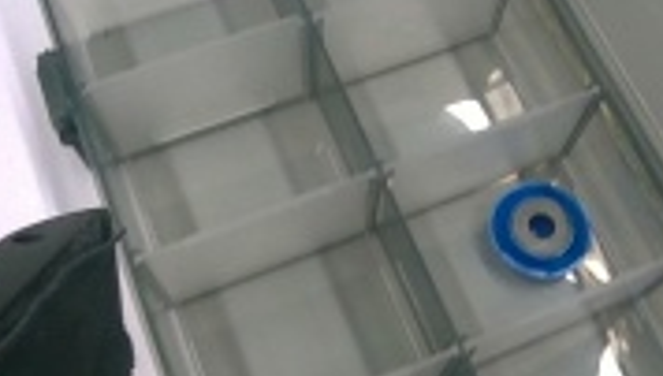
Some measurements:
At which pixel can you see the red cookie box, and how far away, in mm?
No red cookie box in this image.
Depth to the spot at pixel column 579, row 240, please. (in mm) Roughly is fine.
229 mm.
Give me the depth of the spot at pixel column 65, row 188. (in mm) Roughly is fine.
244 mm.
